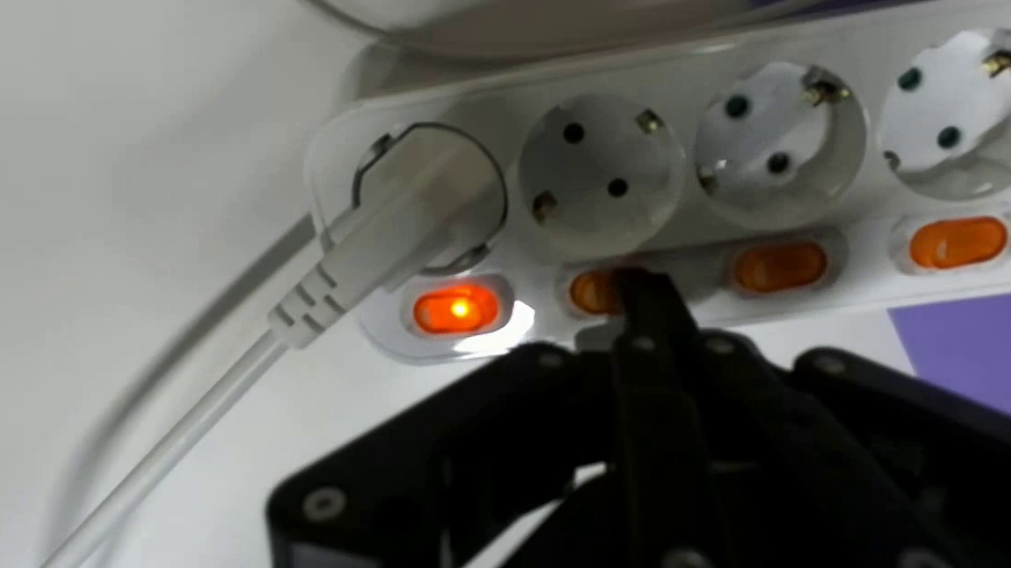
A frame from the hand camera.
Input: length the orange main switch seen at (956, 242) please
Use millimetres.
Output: approx. 23 millimeters
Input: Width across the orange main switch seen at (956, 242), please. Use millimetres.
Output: approx. 12 millimeters
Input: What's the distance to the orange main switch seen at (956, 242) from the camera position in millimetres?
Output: approx. 163 millimeters
